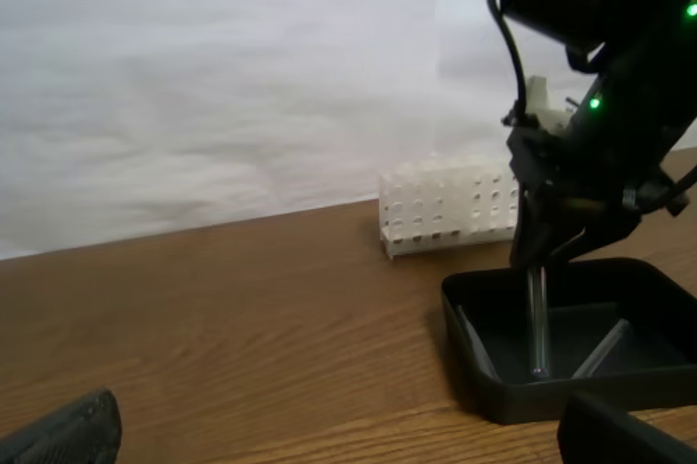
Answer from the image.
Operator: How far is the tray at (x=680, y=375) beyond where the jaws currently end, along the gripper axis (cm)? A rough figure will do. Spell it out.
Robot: Sixteen centimetres
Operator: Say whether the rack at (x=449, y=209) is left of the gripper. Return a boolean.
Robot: False
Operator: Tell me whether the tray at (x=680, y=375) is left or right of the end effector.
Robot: Right
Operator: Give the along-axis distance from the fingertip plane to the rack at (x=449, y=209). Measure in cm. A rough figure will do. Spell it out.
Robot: Thirty-nine centimetres
